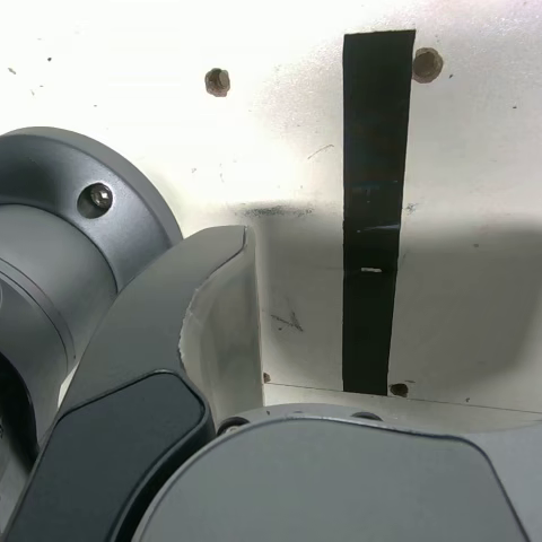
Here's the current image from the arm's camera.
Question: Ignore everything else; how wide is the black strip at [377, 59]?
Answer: I'd say 1.9 centimetres.

